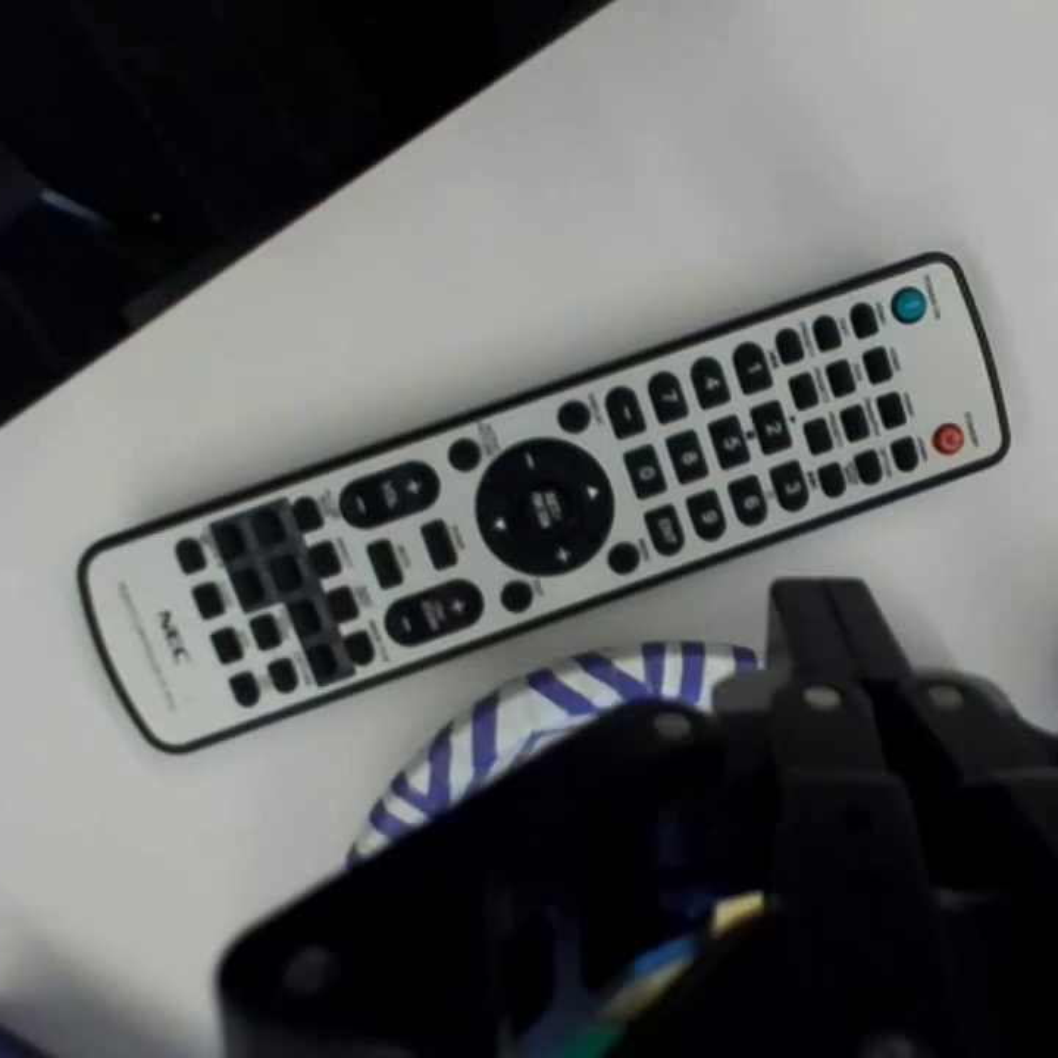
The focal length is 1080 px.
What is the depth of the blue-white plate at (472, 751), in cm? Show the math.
Actual size ≈ 8.0 cm
Edge pixels: (383, 793), (728, 644)
Size in pixels = √((728 - 383)² + (793 - 644)²) = 376 px
Distance = focal length × actual size / size in pixels = 1080 × 8.0 / 376 = 23.0 cm
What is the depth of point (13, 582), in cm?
24.5
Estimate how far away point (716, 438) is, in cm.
23.8
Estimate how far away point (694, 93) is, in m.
0.242
